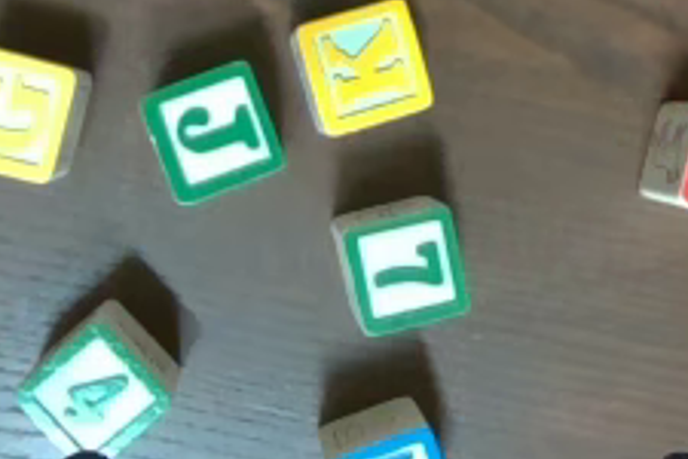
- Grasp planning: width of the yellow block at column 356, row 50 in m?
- 0.031m
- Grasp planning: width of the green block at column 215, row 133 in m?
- 0.030m
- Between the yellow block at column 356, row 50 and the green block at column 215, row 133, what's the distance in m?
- 0.042m
